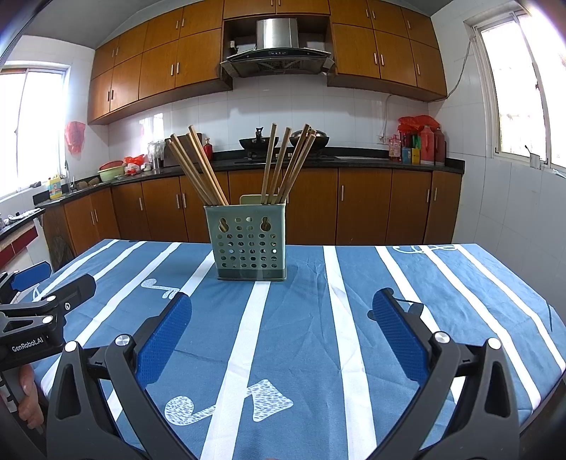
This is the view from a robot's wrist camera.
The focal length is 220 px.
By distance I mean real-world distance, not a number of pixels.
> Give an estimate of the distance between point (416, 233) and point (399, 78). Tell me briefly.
I'd say 52.6 inches.
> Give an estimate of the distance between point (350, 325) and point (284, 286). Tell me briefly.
I'd say 5.6 inches.
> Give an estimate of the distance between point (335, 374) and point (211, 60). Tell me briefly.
I'd say 78.6 inches.
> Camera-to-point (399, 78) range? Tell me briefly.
I'd say 51.9 inches.
